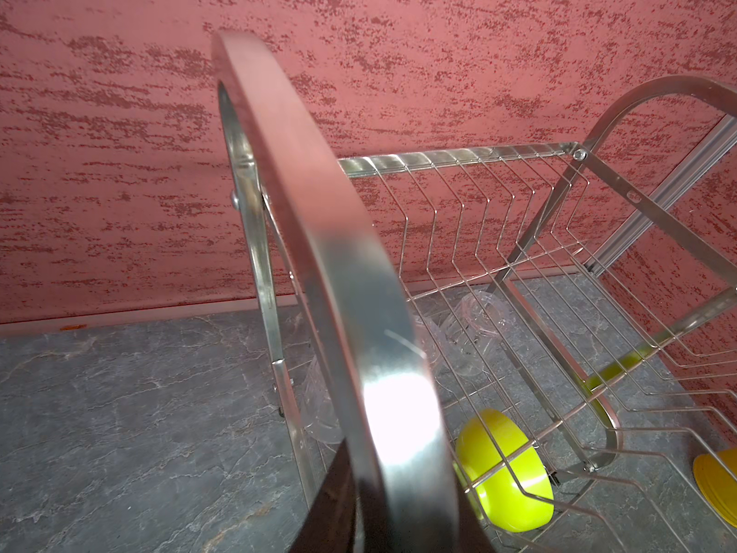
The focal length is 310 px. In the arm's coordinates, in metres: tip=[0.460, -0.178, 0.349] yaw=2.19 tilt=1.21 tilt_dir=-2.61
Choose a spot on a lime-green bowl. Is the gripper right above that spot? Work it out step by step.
Lime-green bowl: pixel (515, 511)
Spot straight below the gripper: (318, 542)
Offset right in the picture ~ 0.173 m
Offset up in the picture ~ 0.015 m
Picture right, in the arm's axes = (cos(yaw), sin(yaw)) = (cos(2.19), sin(2.19)) = (-0.580, 0.814)
Picture up, in the arm's axes = (-sin(yaw), cos(yaw)) = (-0.814, -0.580)
Move = offset right * picture right + offset up * picture up = 0.173 * (-0.580, 0.814) + 0.015 * (-0.814, -0.580) = (-0.113, 0.132) m
New position = tip + move = (0.460, -0.178) + (-0.113, 0.132) = (0.347, -0.046) m
Length of the move = sqrt((-0.113)**2 + 0.132**2) = 0.174 m
Lined up (within 0.02 m)? 0.174 >= 0.02, so no
